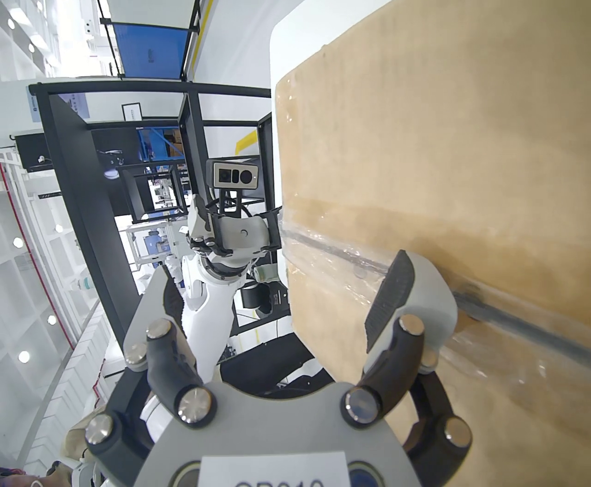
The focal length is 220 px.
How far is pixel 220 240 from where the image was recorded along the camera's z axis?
0.771ft

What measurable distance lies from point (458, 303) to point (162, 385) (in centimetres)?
11.6

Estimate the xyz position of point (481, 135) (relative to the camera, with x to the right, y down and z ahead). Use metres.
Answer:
(0.075, -0.042, 0.078)

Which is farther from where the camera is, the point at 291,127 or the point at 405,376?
the point at 291,127

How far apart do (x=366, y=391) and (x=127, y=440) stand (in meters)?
0.067

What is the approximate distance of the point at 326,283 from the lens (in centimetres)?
17.1

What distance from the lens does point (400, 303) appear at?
7.9cm

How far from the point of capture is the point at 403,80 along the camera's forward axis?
0.316 ft

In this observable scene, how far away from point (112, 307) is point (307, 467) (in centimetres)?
72.5

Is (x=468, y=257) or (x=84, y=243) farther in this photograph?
(x=84, y=243)

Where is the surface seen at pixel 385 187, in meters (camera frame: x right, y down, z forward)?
(0.050, -0.029, 0.110)

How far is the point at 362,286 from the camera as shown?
139 mm

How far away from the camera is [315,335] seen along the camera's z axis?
206mm

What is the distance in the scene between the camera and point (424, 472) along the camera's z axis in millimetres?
52

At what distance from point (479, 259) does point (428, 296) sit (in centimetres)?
3.3

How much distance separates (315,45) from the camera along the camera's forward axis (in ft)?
1.139

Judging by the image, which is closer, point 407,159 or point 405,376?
point 405,376

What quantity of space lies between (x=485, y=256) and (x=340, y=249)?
0.253 ft

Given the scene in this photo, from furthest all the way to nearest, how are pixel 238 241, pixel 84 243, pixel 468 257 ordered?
pixel 84 243 > pixel 238 241 > pixel 468 257

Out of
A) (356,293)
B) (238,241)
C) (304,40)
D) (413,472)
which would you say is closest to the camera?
(413,472)

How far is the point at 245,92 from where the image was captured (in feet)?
2.098

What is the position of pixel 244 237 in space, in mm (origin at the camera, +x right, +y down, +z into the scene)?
(-47, -6, 253)

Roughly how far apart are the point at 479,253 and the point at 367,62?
10.6 cm
